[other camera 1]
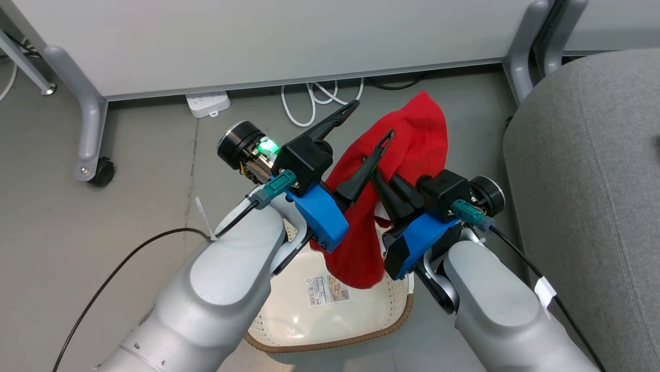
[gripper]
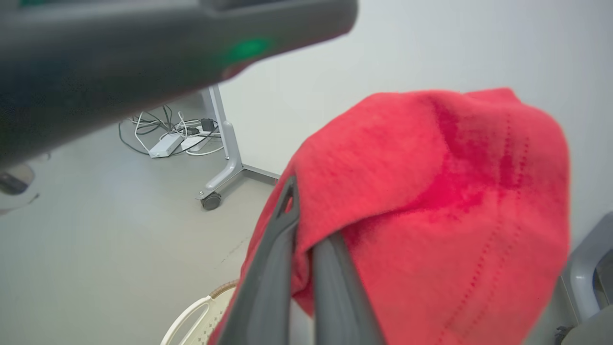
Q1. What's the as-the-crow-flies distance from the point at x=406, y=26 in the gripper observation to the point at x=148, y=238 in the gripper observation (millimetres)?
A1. 853

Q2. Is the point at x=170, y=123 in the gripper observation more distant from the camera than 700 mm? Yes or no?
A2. yes

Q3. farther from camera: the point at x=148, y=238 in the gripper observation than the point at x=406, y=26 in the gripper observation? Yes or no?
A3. yes

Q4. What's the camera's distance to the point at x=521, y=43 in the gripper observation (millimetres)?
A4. 349

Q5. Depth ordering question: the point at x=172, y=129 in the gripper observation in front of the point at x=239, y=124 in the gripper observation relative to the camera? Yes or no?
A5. no

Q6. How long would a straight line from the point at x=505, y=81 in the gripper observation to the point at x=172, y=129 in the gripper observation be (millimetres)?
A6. 1390

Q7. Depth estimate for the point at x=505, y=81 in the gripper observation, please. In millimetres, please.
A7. 384

